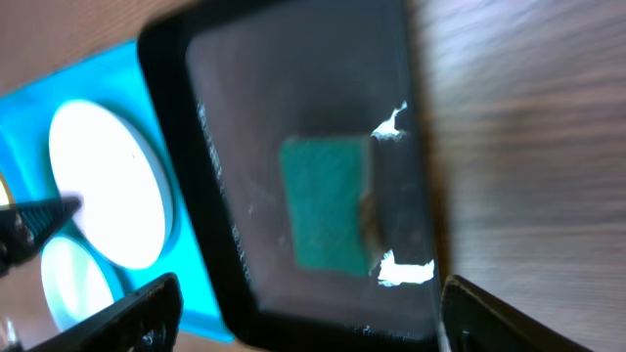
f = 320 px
Q: If the end effector travels 32 centimetres straight along where it's pointed, does it stop short of the green sponge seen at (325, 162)? Answer yes or no.
A: no
Q: distance left right from fingers to the green sponge, in centimetres?
A: 1.0 centimetres right
